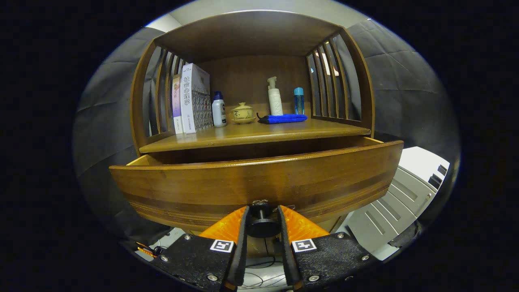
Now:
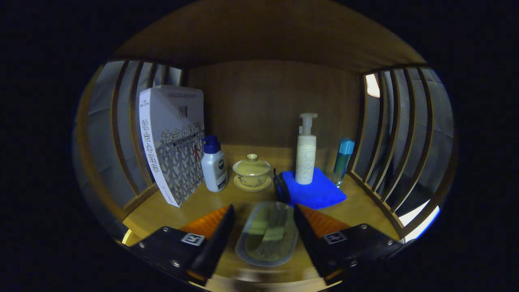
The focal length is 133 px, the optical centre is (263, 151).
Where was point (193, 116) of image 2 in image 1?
[205, 85]
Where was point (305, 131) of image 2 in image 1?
[272, 87]
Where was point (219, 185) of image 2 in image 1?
[222, 120]
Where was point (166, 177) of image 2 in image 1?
[193, 108]
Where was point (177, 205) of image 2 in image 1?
[195, 131]
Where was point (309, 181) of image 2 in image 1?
[281, 114]
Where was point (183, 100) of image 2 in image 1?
[202, 74]
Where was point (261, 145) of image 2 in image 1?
[247, 104]
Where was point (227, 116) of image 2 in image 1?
[223, 89]
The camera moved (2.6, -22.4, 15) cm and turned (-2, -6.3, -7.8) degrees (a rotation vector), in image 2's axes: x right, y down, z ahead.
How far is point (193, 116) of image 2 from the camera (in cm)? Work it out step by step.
Same point in image 1: (205, 85)
Lens distortion: too large to triangulate
Estimated depth ≈ 24.7 cm
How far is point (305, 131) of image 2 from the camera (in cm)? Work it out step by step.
Same point in image 1: (272, 87)
Lens distortion: too large to triangulate
Estimated depth ≈ 27.0 cm
